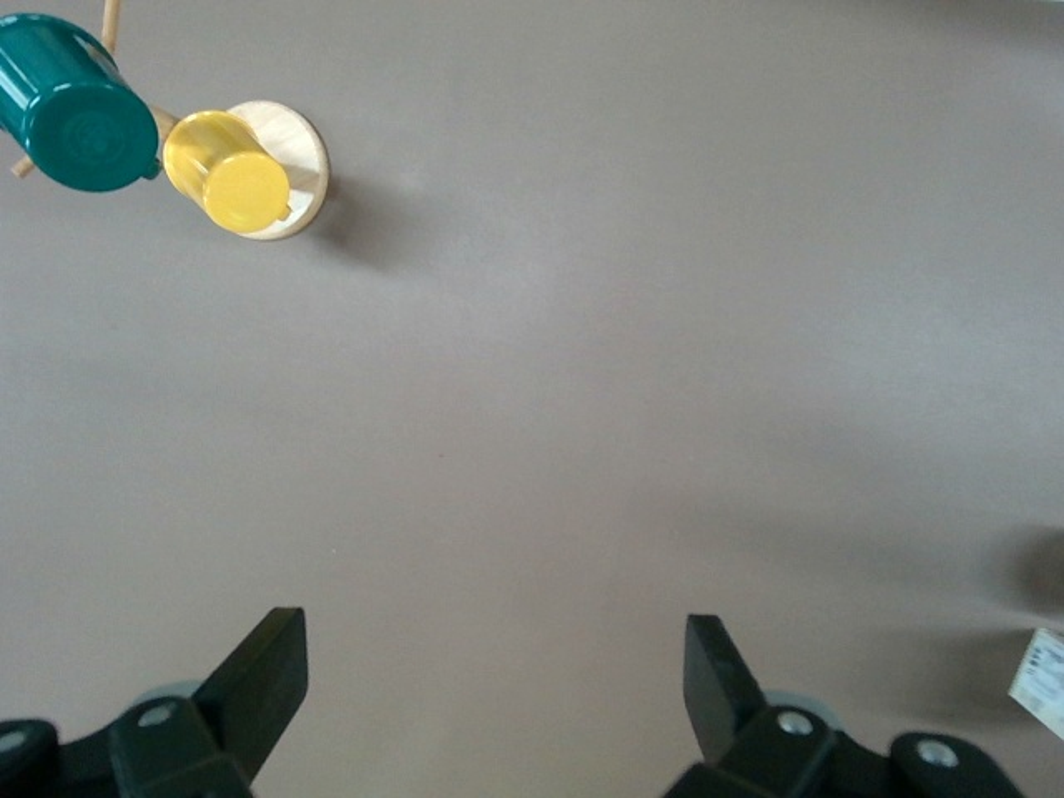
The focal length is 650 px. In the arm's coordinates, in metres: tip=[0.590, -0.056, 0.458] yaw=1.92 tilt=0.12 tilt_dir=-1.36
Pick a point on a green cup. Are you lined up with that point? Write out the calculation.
Green cup: at (75, 102)
Where the gripper would land: (585, 436)
Offset right in the image ≈ -0.252 m
Offset up in the image ≈ 0.214 m
Image right, in the arm's axes = (cos(yaw), sin(yaw)) = (cos(1.92), sin(1.92)) = (-0.342, 0.940)
Image up, in the arm's axes = (-sin(yaw), cos(yaw)) = (-0.940, -0.342)
Move = offset right · image right + offset up · image up = -0.252 · (-0.342, 0.940) + 0.214 · (-0.940, -0.342) = (-0.115, -0.310) m
New position = tip + move = (0.590, -0.056) + (-0.115, -0.310) = (0.475, -0.366) m
Distance to move = √((-0.115)² + (-0.310)²) = 0.331 m
Lined up (within 0.02 m)? 0.331 ≥ 0.02, so no
